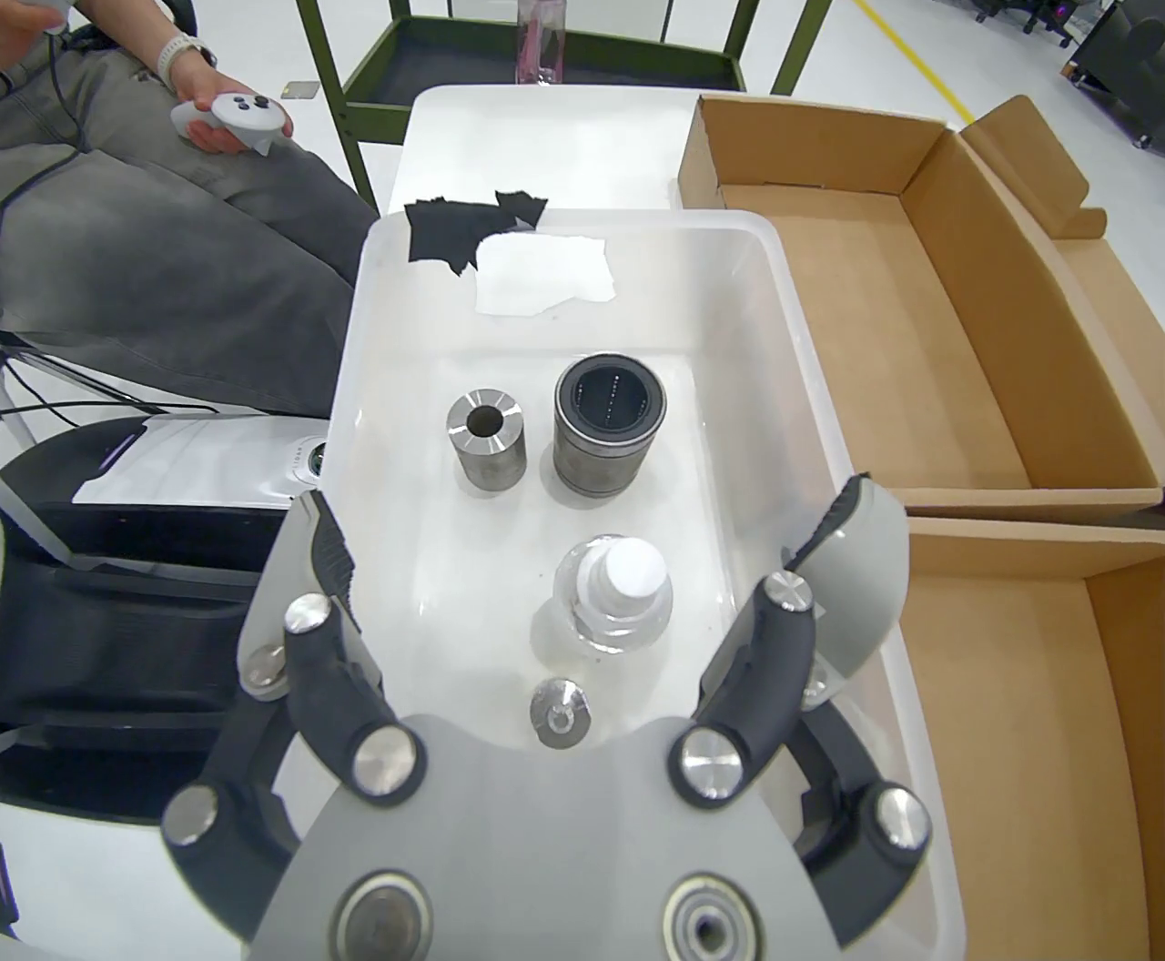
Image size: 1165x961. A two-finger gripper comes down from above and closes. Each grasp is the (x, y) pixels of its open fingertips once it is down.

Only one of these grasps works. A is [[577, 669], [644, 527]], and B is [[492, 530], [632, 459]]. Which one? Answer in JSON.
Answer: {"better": "A", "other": "misses"}

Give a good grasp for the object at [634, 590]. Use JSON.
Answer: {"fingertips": [[582, 661], [640, 533]]}

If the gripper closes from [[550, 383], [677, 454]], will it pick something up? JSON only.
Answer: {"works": true}

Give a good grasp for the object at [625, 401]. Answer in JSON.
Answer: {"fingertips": [[535, 415], [675, 440]]}

